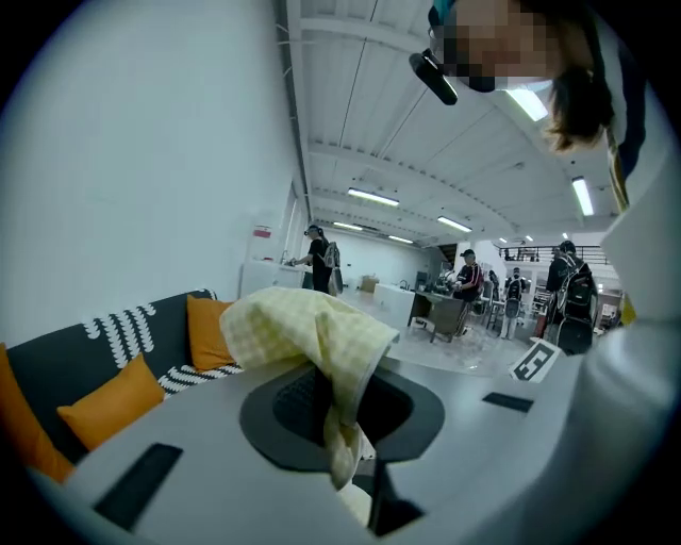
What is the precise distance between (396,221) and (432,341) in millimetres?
3593

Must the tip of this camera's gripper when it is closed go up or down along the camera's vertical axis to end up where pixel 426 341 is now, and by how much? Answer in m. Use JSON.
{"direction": "down", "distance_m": 1.027}

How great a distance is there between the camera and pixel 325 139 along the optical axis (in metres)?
2.19

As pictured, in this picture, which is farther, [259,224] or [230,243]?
[259,224]

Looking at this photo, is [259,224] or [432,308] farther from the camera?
[432,308]

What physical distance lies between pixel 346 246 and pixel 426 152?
3.32m

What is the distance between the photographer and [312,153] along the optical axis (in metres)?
2.33

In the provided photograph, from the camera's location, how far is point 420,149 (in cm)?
193.3

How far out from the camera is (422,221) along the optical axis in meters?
4.39

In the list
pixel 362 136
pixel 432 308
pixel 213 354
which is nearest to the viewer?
pixel 213 354

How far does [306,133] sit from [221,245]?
2.06 meters

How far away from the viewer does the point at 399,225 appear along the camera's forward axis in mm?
4637

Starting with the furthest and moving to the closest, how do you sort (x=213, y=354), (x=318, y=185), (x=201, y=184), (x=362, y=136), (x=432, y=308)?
(x=318, y=185) > (x=432, y=308) > (x=362, y=136) > (x=201, y=184) > (x=213, y=354)

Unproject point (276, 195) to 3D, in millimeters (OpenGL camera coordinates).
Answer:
(-783, 1017, -1912)

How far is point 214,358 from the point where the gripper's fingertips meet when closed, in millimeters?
783

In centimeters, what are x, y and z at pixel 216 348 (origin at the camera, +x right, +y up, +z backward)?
(-53.8, -34.3, -58.5)

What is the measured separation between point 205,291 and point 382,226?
4.81 m

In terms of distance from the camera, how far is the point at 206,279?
0.85 meters

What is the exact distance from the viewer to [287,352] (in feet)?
0.30

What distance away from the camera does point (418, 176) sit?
8.215ft

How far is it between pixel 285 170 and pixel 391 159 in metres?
1.79

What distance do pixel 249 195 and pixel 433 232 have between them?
503.8 centimetres

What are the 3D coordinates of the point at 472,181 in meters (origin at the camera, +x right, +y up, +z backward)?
(2.508, 1.674, -2.165)

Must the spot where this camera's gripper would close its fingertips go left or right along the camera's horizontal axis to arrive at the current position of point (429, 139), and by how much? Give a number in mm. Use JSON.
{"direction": "right", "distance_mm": 1313}

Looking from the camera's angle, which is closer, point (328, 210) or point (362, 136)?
point (362, 136)

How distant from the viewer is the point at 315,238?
2446mm

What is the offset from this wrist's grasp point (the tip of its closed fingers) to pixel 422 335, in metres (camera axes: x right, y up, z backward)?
(1.472, -1.023, -2.318)
